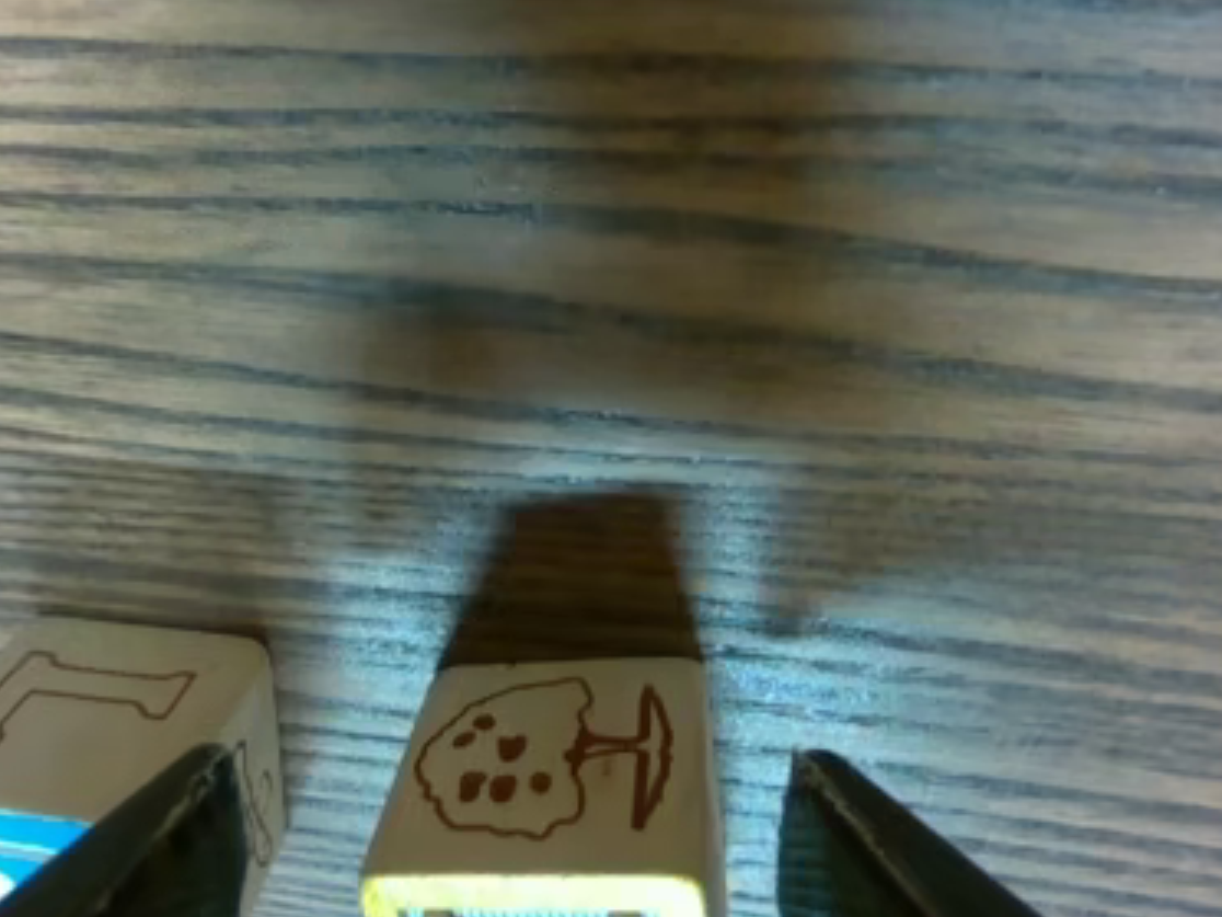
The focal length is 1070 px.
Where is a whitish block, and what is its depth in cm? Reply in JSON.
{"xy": [540, 869], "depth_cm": 8.8}
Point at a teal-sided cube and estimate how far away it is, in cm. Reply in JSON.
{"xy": [96, 698], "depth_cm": 10.9}
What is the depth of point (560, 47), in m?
0.09
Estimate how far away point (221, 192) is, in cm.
10.1
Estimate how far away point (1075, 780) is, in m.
0.11
